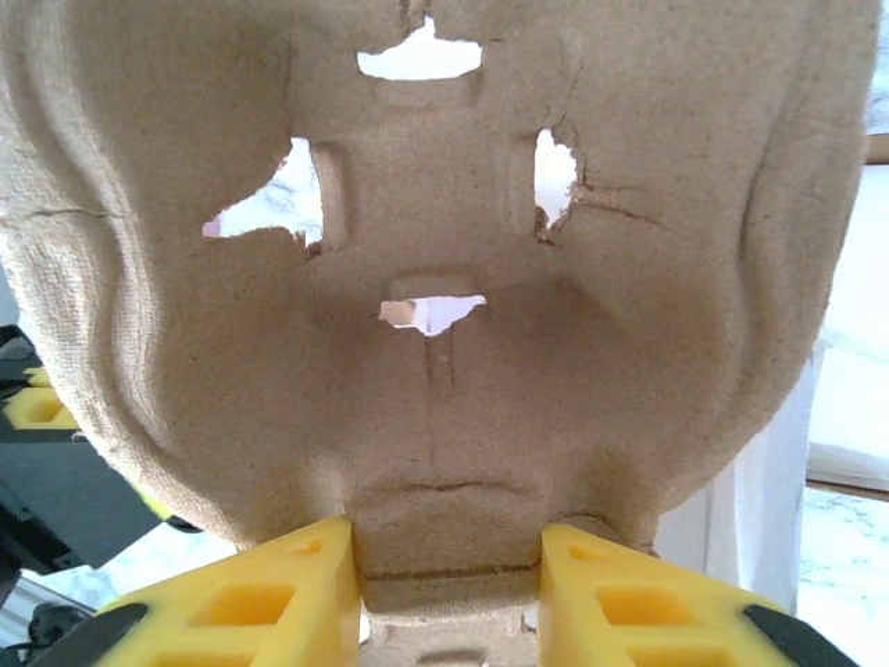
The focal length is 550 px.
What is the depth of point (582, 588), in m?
0.07
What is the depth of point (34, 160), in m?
0.06
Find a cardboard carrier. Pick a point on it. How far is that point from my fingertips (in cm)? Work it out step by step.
Where the fingertips would meet: pixel (447, 549), depth: about 9.3 cm
Cardboard carrier: pixel (232, 371), depth: about 8.9 cm
Ahead = object depth - fingertip depth = 8.9 - 9.3 = -0.4 cm
Right of the fingertips: about -3.5 cm
Down from the fingertips: about -3.1 cm
Straight-line distance = sqrt(ahead^2 + right^2 + down^2) = sqrt((-0.4)^2 + (-3.5)^2 + (-3.1)^2) = 4.7 cm
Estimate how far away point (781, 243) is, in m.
0.07
